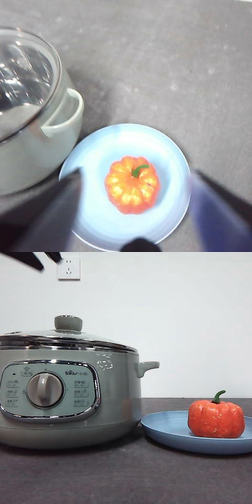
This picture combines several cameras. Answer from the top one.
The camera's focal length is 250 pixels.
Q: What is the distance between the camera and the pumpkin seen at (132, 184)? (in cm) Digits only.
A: 34
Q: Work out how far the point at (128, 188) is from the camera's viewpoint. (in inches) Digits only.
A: 13
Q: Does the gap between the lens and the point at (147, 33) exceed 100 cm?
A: No
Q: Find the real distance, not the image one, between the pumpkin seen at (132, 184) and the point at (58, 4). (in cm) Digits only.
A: 58
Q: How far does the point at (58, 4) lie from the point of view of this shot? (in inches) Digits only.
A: 28
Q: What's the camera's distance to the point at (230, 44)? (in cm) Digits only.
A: 56
